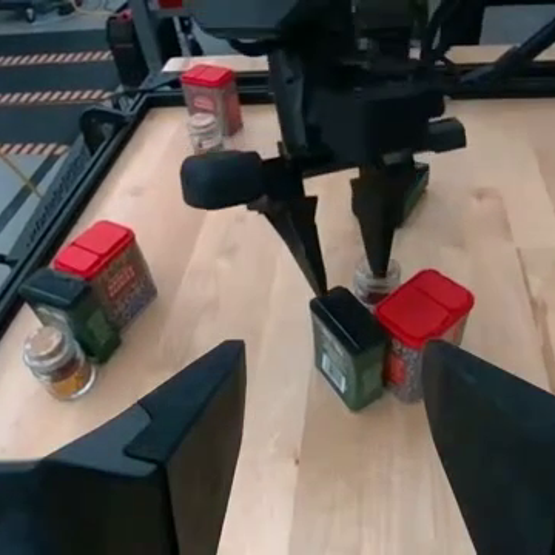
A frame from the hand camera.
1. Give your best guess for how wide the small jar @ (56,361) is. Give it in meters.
0.040 meters.
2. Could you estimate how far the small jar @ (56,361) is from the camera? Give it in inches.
15.4 inches.
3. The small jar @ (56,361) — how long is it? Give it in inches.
2.6 inches.
